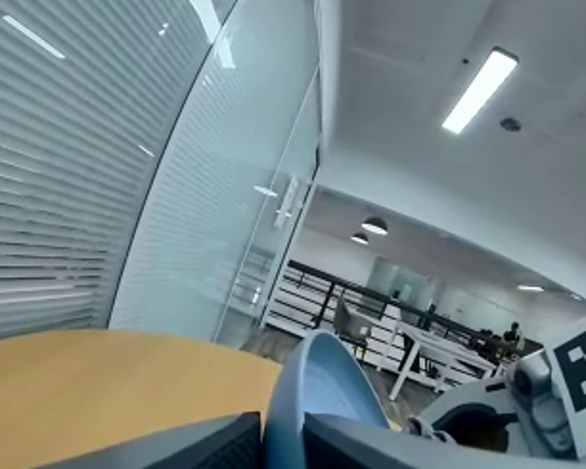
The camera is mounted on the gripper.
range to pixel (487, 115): 334 centimetres
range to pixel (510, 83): 271 centimetres
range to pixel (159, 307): 96 centimetres
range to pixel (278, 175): 200 centimetres
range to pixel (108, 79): 49 centimetres
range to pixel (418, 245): 534 centimetres
